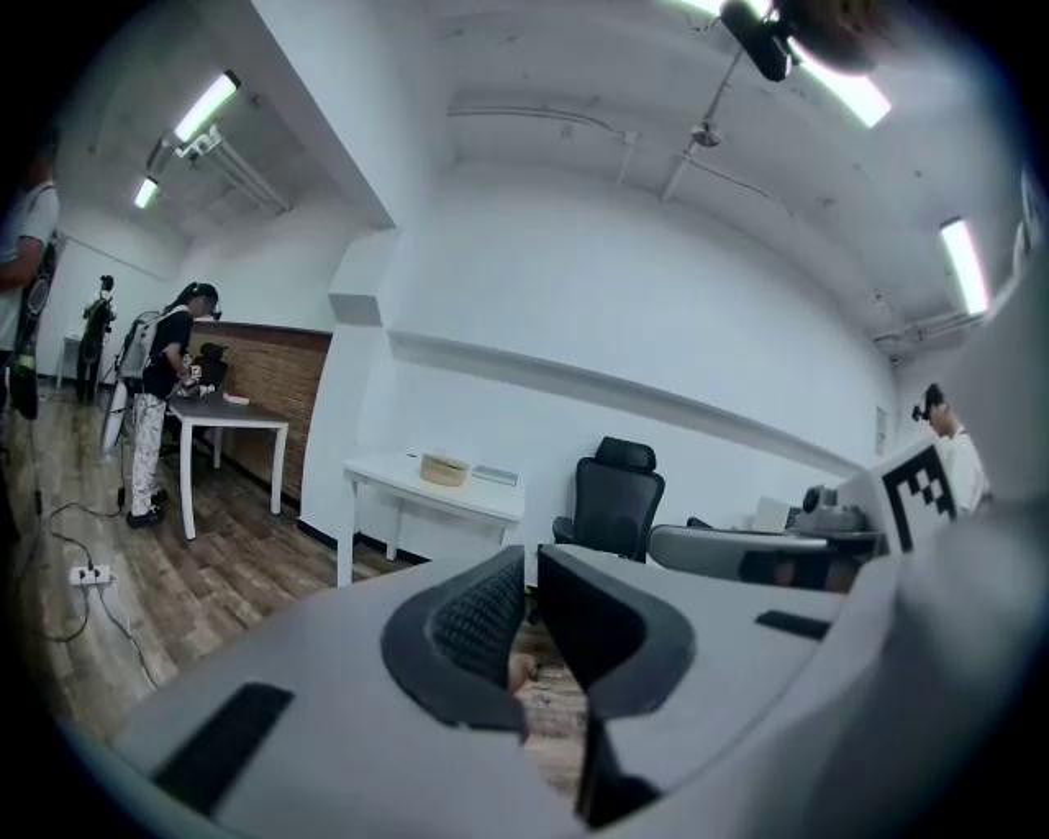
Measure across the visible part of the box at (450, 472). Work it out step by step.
Physical span ≈ 21.6 cm
Endpoints: (419, 466), (468, 476)
Span in the image = √((468 − 419)² + (476 − 466)²) = 50 px
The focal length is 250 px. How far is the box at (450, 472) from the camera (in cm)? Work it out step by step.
Depth = focal length × physical span ÷ span in the image = 250 × 21.6 ÷ 50 = 108.0 cm
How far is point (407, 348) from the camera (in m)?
1.533
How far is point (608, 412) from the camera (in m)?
1.463
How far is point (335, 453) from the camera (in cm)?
132.0
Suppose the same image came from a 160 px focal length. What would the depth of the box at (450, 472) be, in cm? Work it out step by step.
Depth = focal length × physical span ÷ span in the image = 160 × 21.6 ÷ 50 = 69.1 cm
